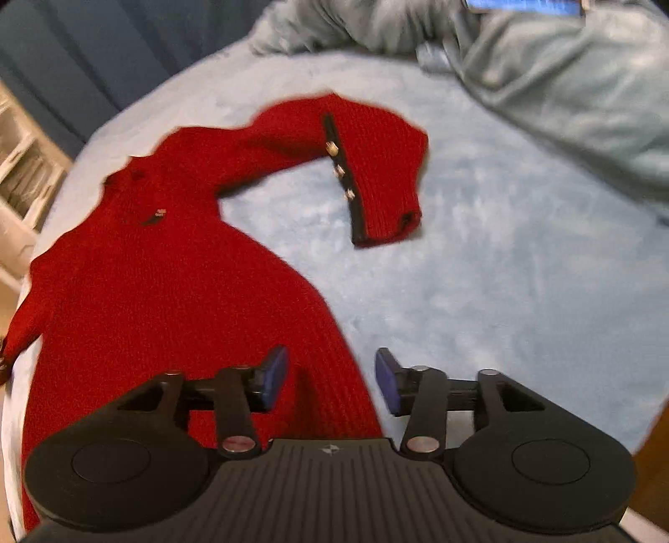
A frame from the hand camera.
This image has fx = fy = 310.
Compute the depth of the grey-green furry cover at (564, 83) in camera coordinates. Report lengths in cm. 20.0 cm, roughly.
Could you tell me how far apart the surface at (124, 70) and the grey-green furry cover at (564, 83) really are? Report lengths in cm. I'd say 141.0 cm.
Estimate, in the real 3D scene, the distance from the surface at (512, 211) to the pale blue fleece blanket at (481, 272). Report lengths in cm. Straight line: 7.4 cm.
Find which of the pale blue fleece blanket at (481, 272) and the surface at (273, 139) lies farther from the camera. Farther: the surface at (273, 139)
What's the distance to the surface at (149, 209) from the camera position? Report lengths in cm. The depth is 38.9 cm.
Find the distance between the surface at (175, 52) and the camera. Report lengths in cm. Its depth is about 89.0 cm.
